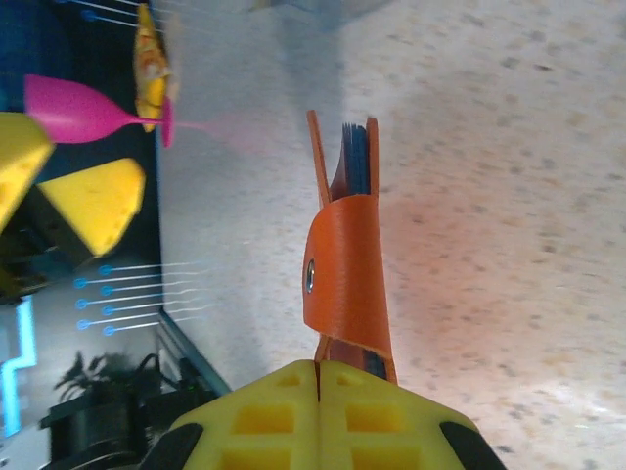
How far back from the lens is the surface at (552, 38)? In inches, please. Roughly 4.4 inches.
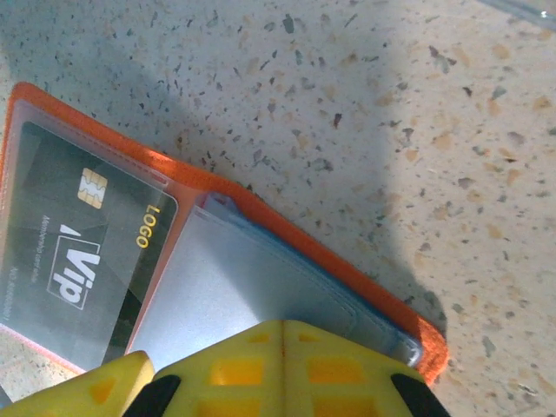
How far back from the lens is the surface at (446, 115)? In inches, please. Roughly 2.9 inches.
